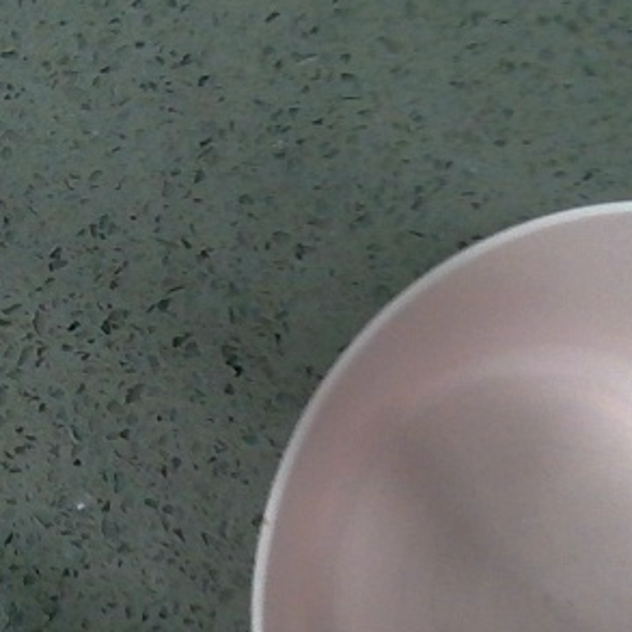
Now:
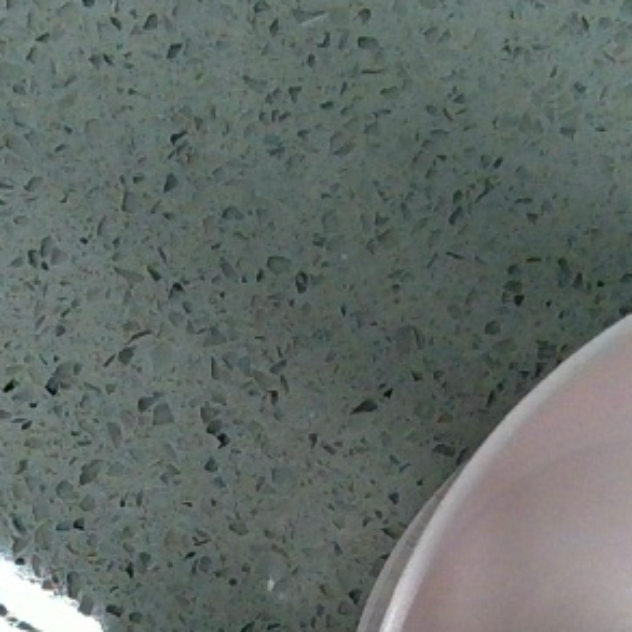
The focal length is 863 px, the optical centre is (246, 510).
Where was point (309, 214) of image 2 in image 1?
[304, 200]
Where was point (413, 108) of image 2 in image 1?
[382, 123]
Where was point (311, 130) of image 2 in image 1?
[305, 138]
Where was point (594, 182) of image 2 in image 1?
[522, 179]
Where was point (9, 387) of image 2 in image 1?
[72, 326]
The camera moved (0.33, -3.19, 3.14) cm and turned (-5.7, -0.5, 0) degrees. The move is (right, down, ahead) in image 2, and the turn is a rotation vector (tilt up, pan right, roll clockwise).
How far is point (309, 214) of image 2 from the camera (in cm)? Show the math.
Match in image 1: (304, 200)
Lens distortion: small
Without the rotation = (304, 200) rotated by (5.7, 0.5, 0) degrees = (314, 99)
Disparity in y = 99 - 214 = -115 px
Pixels from centre = 99 - 510 = -411 px
Depth = (focal length * move down - pixels from centre * move ahead) / disparity = (863 * (-3.19) - (-411) * 3.14) / (-115) = (-2752.97 - (-1290.54)) / (-115) = -1462.43 / (-115) = 12.7 cm
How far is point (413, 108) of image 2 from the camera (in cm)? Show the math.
Match in image 1: (382, 123)
Lens distortion: small
Without the rotation = (382, 123) rotated by (5.7, 0.5, 0) degrees = (397, 14)
Disparity in y = 14 - 108 = -94 px
Pixels from centre = 14 - 510 = -496 px
Depth = (focal length * move down - pixels from centre * move ahead) / disparity = (863 * (-3.19) - (-496) * 3.14) / (-94) = (-2752.97 - (-1557.44)) / (-94) = -1195.53 / (-94) = 12.7 cm
